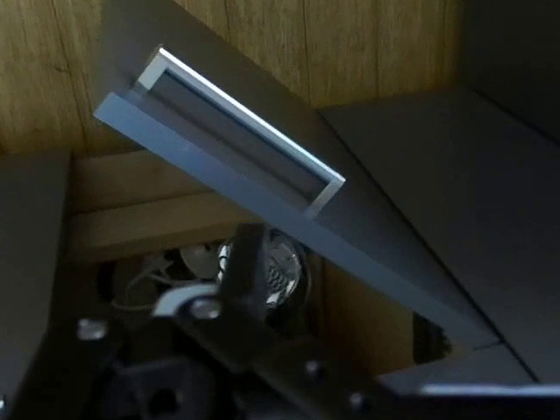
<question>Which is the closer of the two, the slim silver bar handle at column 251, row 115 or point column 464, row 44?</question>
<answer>The slim silver bar handle at column 251, row 115.</answer>
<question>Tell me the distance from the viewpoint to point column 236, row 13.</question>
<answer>108cm.</answer>
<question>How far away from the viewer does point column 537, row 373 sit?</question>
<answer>51cm.</answer>
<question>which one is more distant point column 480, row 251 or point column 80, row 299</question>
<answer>Point column 80, row 299.</answer>
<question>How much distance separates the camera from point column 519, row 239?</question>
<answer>69cm.</answer>
